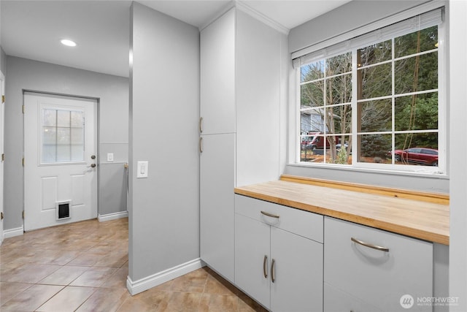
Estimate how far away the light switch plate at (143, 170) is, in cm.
193.4
